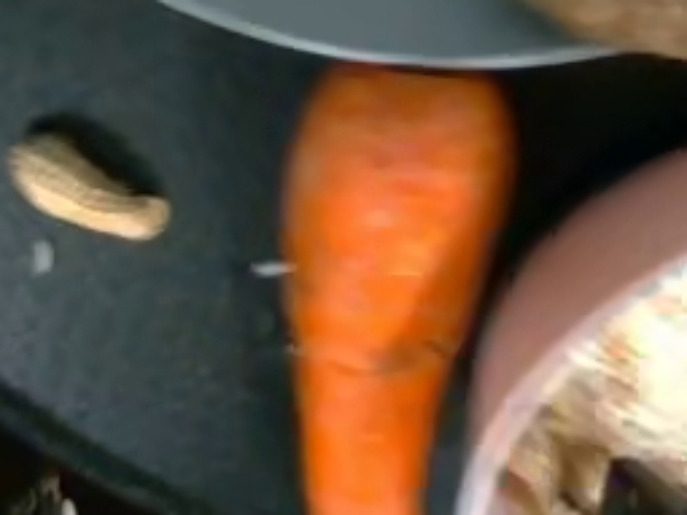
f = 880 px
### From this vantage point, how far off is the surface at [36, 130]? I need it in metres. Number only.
0.153

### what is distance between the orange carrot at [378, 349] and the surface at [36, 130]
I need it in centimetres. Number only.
7.1

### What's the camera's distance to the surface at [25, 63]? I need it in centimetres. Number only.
14.7

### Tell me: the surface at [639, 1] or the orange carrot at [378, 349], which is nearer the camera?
surface at [639, 1]

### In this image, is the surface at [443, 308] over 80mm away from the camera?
Yes.

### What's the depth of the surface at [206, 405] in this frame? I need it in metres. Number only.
0.188

